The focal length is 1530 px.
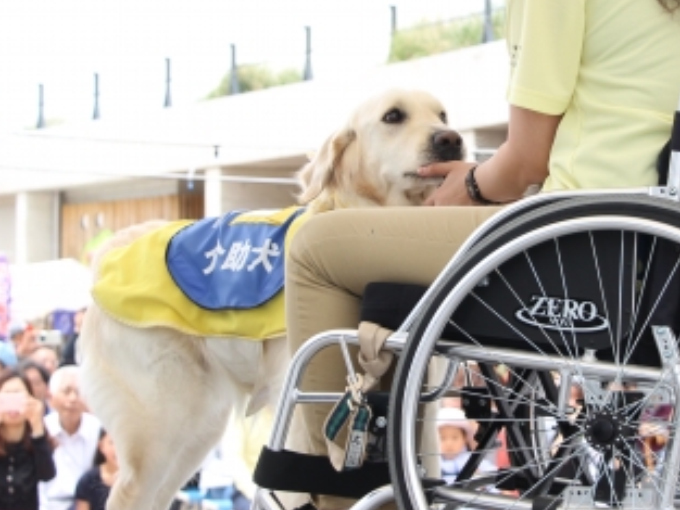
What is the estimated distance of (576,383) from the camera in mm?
2221

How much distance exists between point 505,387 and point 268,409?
1.32m

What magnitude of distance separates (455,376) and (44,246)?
2588cm

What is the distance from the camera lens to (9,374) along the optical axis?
7.59 metres

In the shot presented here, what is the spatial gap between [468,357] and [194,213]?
21790mm

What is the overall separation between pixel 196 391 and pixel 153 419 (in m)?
0.12

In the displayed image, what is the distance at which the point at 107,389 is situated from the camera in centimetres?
368

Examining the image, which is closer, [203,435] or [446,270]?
[446,270]

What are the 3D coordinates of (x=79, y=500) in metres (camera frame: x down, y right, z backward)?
(1.20, -1.27, -7.72)

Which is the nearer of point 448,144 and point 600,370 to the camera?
point 600,370

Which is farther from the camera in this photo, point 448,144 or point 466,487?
point 448,144

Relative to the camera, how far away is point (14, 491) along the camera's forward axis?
24.6 feet

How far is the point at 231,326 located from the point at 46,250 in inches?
976

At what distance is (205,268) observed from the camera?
349cm

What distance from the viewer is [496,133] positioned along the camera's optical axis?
18.2 meters

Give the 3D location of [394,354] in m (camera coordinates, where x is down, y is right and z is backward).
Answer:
(0.16, 0.09, -2.41)

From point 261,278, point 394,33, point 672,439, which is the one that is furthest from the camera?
point 394,33

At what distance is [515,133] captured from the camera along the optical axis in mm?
2404

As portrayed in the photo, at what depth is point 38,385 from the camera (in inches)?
302

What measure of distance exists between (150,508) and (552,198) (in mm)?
1694

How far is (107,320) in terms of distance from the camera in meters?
3.71

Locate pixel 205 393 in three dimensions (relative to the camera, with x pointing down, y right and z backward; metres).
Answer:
(0.32, -0.31, -3.64)

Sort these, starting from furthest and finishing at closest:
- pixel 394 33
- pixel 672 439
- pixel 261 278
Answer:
pixel 394 33 > pixel 261 278 > pixel 672 439
